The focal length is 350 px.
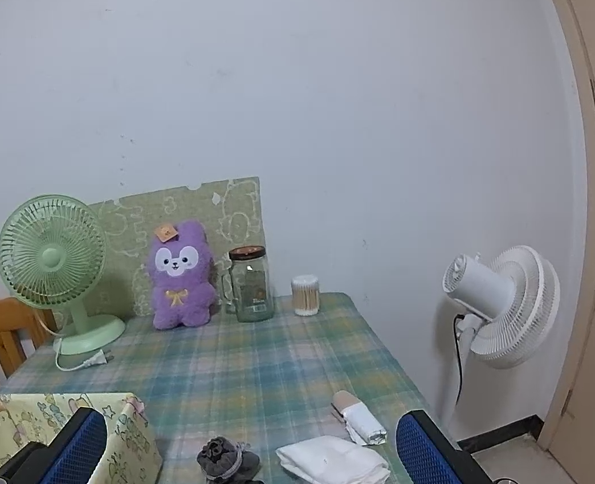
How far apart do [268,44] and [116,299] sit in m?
0.684

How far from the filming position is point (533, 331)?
57.3 centimetres

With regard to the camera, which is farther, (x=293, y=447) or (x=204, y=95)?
(x=204, y=95)

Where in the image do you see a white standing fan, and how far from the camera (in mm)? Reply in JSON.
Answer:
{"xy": [505, 308], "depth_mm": 662}

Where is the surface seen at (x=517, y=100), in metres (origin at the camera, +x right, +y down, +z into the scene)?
(0.635, -0.438, 0.810)

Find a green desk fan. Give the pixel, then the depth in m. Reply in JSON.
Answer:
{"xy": [51, 273], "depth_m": 0.502}

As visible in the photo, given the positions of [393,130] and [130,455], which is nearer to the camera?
[130,455]

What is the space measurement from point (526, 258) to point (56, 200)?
947 millimetres

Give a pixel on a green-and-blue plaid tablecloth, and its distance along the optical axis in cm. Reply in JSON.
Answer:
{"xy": [253, 365], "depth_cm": 50.8}

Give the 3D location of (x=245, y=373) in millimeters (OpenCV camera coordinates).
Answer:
(-75, 192, 488)

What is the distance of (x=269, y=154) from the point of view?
2.439ft

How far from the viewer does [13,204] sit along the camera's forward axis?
0.650m

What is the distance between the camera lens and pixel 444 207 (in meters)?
0.825

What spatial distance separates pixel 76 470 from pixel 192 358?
50.4 cm

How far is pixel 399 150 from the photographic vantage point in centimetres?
78.5

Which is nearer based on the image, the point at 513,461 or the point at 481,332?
the point at 481,332

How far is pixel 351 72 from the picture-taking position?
738mm

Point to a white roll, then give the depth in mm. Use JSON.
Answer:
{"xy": [359, 419], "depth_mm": 345}

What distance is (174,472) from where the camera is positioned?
11.37 inches

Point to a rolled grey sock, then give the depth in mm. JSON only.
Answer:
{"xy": [222, 459], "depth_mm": 255}

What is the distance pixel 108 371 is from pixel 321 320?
0.403 metres

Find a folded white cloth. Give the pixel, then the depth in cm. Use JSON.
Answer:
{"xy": [337, 467], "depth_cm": 25.2}

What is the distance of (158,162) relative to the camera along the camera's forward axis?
0.706m
